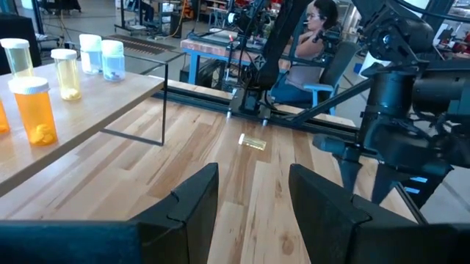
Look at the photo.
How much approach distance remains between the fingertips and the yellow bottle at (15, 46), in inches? 8.9 inches
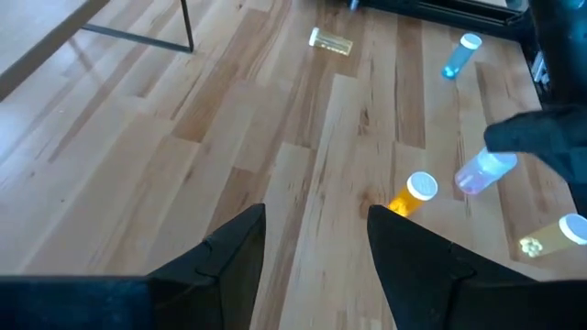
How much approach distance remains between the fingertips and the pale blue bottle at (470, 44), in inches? 13.5 inches
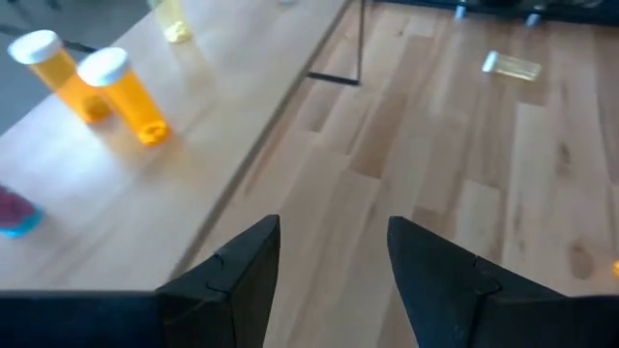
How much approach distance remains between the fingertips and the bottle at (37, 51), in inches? 4.2 inches
